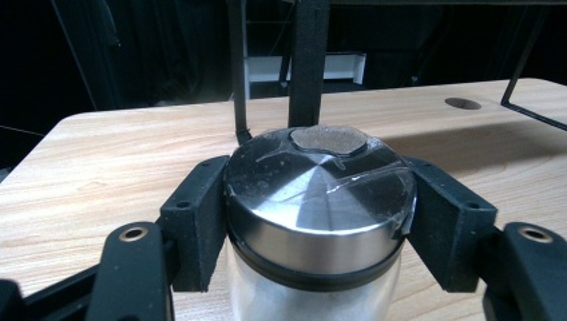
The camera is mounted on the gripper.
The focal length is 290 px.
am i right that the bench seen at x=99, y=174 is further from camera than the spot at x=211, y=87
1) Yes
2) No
2
